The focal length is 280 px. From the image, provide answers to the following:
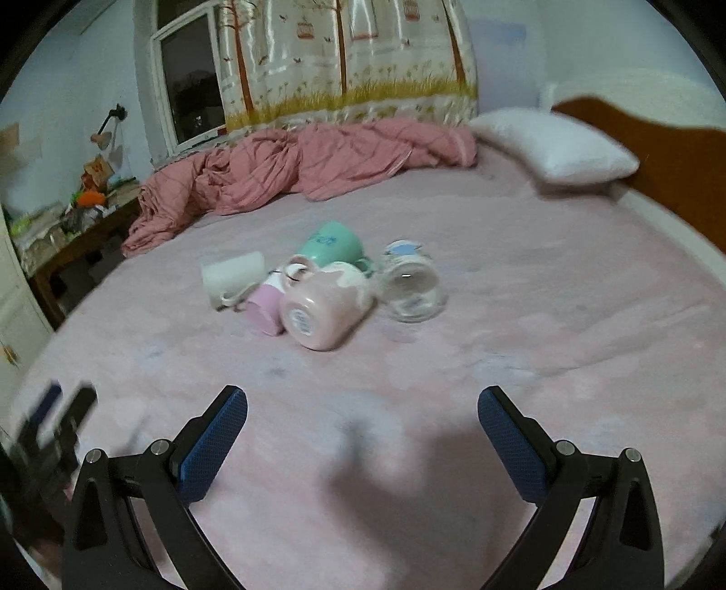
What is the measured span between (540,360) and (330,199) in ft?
2.626

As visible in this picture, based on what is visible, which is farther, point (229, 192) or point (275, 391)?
point (229, 192)

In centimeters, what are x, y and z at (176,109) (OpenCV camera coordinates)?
(-118.0, -124.5, 112.7)

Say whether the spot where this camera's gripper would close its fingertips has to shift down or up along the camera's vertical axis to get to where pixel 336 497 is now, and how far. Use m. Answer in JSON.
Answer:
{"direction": "down", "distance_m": 0.116}

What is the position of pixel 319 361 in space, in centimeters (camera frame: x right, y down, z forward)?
(-5.1, 6.5, 32.1)

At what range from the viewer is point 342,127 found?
989mm

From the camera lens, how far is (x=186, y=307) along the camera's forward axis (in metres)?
0.472

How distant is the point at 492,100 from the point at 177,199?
4.868ft

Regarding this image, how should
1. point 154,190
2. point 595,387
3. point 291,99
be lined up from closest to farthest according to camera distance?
point 595,387
point 154,190
point 291,99

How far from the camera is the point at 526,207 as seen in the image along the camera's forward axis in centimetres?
62.0

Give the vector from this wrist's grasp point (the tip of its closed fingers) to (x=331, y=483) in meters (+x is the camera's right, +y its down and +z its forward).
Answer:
(-0.028, 0.110, 0.067)

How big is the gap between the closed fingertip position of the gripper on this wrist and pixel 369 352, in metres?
0.194

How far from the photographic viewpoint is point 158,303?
19.92 inches

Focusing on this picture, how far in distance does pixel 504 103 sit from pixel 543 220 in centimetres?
91.8

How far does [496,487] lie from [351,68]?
1.426 metres

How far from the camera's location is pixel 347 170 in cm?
94.2

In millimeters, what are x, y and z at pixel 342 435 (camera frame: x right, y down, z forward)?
(-19, 118, 235)

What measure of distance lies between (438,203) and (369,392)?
589 millimetres

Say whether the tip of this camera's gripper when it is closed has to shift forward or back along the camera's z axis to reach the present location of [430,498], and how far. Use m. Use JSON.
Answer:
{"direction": "forward", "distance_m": 0.043}

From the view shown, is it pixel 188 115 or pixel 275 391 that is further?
pixel 188 115

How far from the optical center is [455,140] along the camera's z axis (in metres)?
0.939

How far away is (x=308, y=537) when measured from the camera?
15.7 cm

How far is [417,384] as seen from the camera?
10.72 inches

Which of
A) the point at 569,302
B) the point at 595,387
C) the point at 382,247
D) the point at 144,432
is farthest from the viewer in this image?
the point at 382,247

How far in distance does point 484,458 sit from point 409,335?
17.6 cm

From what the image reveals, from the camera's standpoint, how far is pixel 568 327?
0.934 feet

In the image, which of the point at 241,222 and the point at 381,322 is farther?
the point at 241,222
